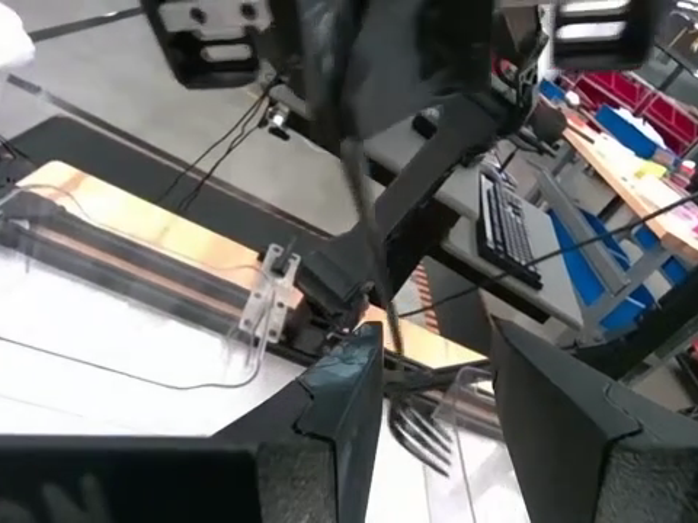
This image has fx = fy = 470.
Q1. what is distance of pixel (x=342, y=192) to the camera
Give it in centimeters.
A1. About 299.9 cm.

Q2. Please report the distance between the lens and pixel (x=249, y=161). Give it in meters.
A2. Pixel (x=249, y=161) sits about 2.730 m away.

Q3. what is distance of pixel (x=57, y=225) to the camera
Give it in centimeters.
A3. Maybe 54.5 cm.

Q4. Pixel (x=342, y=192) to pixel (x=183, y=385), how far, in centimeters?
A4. It comes to 256.0 cm.

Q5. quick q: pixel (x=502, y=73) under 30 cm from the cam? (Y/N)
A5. N

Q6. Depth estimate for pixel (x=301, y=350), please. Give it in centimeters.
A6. 60.5 cm or so.

